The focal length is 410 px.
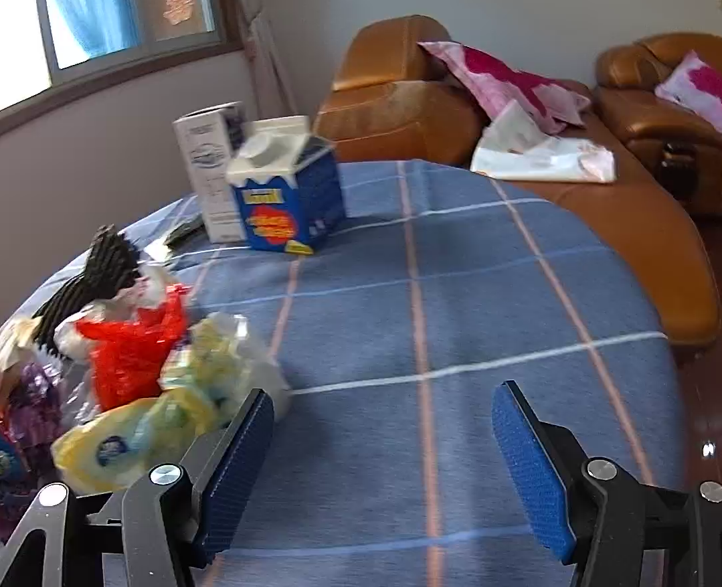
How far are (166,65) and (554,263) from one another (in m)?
2.03

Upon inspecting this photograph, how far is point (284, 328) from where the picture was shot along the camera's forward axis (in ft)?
0.88

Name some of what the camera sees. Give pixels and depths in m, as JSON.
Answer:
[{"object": "blue plaid tablecloth", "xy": [451, 316], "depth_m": 0.244}]

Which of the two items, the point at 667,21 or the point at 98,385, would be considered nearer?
the point at 98,385

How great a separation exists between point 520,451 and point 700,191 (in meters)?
1.84

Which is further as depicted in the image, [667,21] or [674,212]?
[667,21]

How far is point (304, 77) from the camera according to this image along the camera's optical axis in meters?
2.41

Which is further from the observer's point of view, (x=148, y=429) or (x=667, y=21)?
(x=667, y=21)

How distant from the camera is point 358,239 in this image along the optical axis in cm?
34.7

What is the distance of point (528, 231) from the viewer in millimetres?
302

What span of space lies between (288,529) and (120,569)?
87 millimetres

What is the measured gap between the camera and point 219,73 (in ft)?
6.47

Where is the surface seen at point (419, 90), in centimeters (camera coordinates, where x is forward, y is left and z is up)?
(108.4, -16.6, 58.5)

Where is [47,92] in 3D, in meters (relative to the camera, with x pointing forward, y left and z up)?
(1.074, 1.183, 0.738)

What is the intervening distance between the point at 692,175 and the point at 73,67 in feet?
8.37

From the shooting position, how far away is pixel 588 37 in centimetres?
179.6

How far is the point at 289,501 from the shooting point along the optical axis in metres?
0.16

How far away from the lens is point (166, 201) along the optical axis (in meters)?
1.77
